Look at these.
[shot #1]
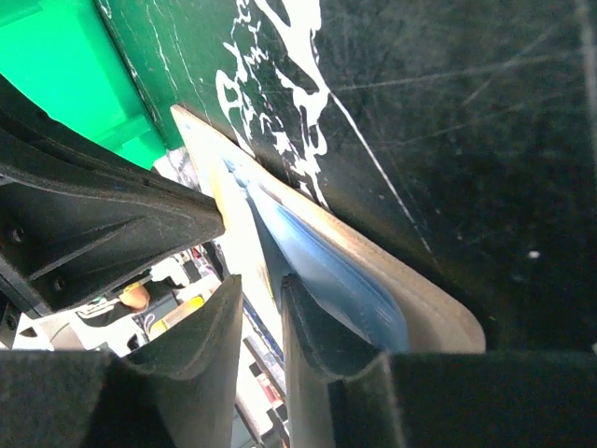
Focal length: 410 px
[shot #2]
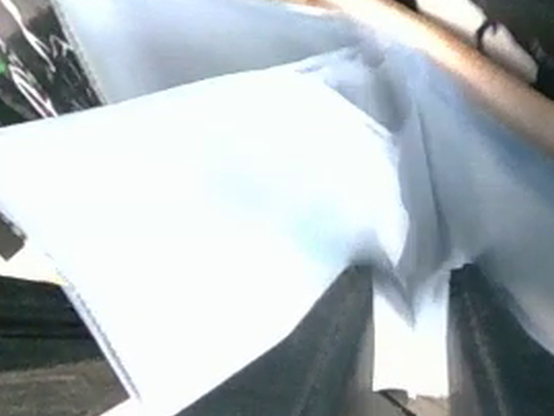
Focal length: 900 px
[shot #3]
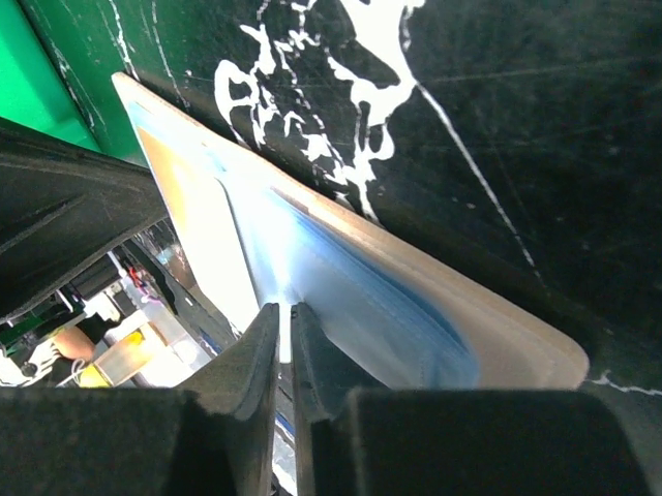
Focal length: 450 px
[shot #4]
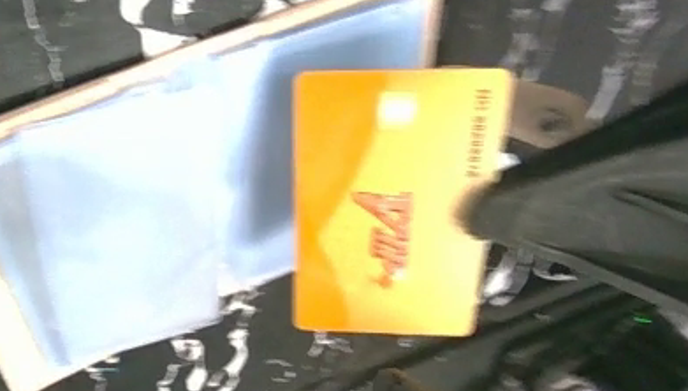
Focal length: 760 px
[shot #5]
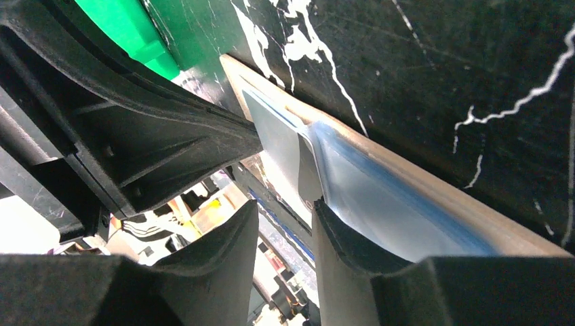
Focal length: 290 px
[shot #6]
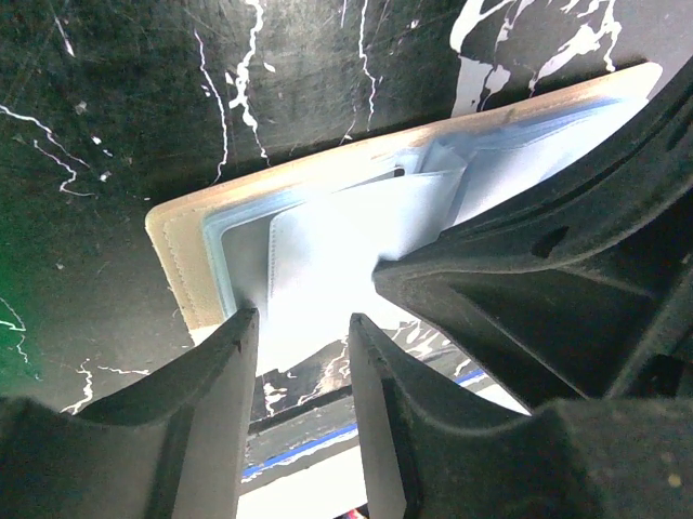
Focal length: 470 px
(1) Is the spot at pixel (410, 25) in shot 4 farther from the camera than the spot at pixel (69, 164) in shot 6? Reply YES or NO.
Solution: YES.
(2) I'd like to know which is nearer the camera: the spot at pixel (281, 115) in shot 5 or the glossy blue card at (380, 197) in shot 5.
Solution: The glossy blue card at (380, 197) in shot 5.
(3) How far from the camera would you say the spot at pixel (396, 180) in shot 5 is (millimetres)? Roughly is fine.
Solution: 88 mm.
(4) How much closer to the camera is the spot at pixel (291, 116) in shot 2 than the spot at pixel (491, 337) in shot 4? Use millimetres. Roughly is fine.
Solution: 325 mm.
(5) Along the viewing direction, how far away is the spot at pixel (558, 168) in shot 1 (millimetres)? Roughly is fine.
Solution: 41 mm.
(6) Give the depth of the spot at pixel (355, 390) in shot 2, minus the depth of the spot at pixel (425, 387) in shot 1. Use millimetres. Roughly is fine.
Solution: 72 mm.
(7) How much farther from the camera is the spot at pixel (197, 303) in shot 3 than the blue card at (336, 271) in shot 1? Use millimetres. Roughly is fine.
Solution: 246 mm.
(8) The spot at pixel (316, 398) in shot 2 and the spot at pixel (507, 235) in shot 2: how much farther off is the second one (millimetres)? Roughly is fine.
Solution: 21 mm.
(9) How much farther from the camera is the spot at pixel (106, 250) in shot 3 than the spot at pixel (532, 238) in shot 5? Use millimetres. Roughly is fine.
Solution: 103 mm.
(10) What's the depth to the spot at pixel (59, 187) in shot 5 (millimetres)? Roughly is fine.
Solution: 119 mm.
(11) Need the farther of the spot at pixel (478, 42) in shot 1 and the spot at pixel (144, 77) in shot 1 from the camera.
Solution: The spot at pixel (144, 77) in shot 1.
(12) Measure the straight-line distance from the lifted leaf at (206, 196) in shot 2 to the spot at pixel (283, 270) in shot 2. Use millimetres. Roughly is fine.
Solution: 18 mm.
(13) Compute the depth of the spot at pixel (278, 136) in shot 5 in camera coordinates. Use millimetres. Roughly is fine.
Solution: 142 mm.
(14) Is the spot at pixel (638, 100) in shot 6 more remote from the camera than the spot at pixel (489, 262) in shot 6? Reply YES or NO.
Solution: YES.
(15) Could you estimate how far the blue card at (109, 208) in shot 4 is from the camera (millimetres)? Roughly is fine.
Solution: 210 mm.
